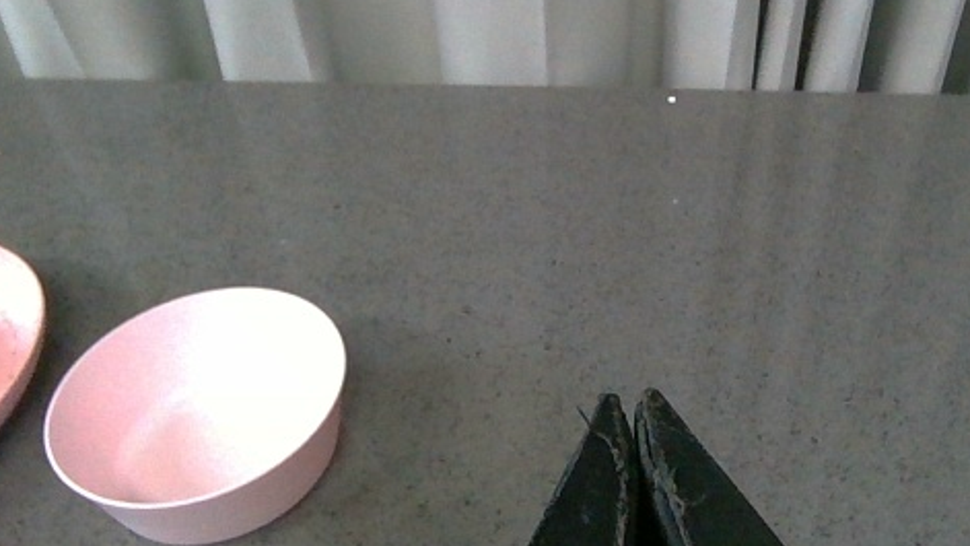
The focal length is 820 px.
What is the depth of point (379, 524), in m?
0.34
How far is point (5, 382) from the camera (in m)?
0.39
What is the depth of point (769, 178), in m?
0.56
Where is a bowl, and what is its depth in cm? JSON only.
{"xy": [190, 425], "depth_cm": 37.2}
